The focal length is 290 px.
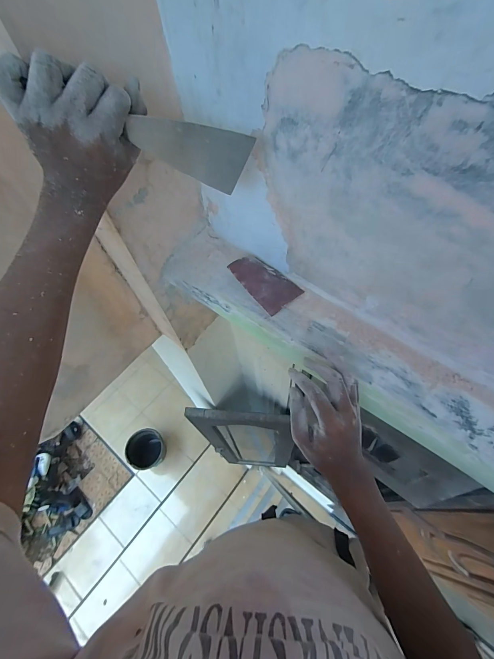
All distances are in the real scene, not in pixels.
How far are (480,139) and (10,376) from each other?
0.384 metres

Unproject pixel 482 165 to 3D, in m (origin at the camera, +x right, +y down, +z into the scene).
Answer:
(0.168, -0.117, 0.195)

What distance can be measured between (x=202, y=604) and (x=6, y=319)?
0.275 metres

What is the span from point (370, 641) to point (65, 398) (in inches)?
20.53

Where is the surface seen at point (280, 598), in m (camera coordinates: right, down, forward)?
(0.029, 0.221, 0.249)

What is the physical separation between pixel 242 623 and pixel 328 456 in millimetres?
150

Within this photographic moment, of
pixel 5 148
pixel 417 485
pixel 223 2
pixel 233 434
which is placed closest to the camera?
pixel 223 2

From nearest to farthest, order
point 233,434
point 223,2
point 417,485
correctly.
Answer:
point 223,2 → point 417,485 → point 233,434

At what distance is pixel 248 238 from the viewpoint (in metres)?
0.440

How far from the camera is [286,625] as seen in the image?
0.737 feet

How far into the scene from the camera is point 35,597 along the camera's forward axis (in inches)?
8.42

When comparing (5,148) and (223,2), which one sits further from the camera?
(5,148)

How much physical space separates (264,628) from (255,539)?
0.125 metres

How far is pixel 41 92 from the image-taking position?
0.693ft

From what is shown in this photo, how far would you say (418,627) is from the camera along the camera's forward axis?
11.38 inches

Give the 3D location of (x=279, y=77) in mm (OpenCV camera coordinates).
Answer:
(29, -218, 245)

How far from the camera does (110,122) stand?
230mm

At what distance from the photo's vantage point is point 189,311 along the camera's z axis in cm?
58.2

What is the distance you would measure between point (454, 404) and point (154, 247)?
0.437 metres

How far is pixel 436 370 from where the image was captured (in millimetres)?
354

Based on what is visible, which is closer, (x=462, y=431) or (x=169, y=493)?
(x=462, y=431)

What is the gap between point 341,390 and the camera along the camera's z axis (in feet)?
1.035
